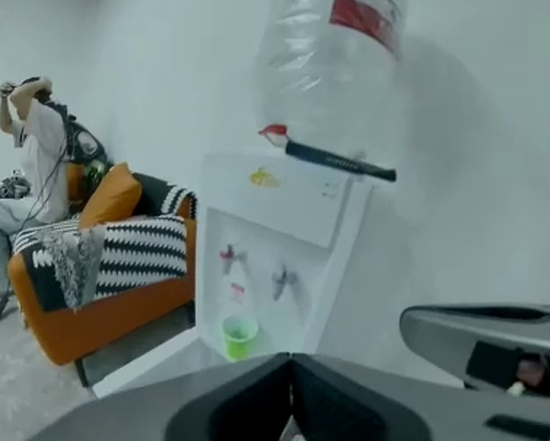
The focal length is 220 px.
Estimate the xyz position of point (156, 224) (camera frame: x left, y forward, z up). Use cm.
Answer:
(42.0, 74.2, -0.7)

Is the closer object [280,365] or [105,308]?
[280,365]

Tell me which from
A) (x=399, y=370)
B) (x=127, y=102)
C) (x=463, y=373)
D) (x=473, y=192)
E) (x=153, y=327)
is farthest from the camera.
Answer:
(x=127, y=102)

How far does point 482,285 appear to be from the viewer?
418 mm

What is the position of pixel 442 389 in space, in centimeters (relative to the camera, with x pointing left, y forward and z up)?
(-5.8, 5.0, -5.8)

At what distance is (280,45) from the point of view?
0.32m

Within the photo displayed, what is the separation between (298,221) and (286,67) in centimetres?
25.2

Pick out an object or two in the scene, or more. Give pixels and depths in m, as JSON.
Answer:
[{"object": "dispenser", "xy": [266, 240], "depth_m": 0.393}]

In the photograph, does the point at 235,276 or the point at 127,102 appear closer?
the point at 235,276

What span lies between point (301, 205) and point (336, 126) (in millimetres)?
151

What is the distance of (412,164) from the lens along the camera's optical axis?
48.7 centimetres

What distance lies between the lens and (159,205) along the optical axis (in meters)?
0.90

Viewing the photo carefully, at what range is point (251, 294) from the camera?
43.2cm

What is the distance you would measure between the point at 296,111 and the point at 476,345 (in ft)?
1.19

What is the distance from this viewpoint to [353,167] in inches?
12.21

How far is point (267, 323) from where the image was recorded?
42.3 centimetres

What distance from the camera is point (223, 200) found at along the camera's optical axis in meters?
0.38

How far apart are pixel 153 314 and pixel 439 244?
103.2cm
